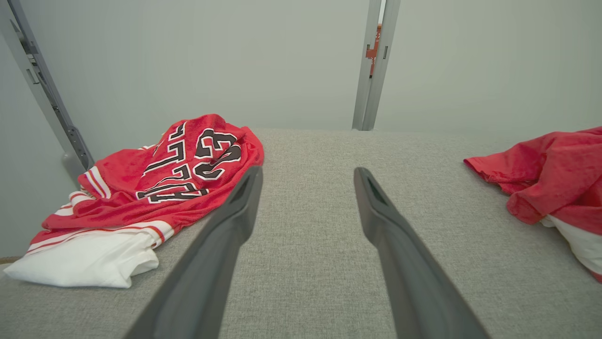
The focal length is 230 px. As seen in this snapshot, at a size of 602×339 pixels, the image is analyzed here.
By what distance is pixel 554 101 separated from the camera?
2.356 ft

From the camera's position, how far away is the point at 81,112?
2.398 ft

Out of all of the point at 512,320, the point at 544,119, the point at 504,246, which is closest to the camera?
the point at 512,320

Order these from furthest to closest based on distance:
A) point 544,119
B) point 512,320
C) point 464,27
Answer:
1. point 544,119
2. point 464,27
3. point 512,320

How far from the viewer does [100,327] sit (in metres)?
0.164

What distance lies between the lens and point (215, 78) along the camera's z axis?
0.685 m

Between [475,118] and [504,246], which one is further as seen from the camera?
[475,118]

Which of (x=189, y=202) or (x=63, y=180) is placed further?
(x=63, y=180)

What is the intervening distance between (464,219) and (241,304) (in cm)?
24.7

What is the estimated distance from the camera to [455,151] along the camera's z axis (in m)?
0.385

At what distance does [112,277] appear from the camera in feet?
0.603

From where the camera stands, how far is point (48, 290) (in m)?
0.185

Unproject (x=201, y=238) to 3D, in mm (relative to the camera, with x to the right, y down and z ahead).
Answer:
(-29, 23, 68)

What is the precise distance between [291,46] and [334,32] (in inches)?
4.89

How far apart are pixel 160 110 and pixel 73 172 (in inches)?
11.37

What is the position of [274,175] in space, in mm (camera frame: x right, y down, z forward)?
(-35, 18, 313)

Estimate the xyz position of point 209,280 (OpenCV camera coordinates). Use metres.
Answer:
(-0.024, 0.031, 0.060)

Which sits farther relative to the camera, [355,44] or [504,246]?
[355,44]

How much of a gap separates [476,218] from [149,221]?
0.353 metres

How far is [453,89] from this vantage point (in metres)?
0.703

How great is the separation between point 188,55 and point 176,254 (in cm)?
62.3

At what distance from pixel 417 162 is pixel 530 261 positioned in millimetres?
173

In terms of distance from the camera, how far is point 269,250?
0.218 meters
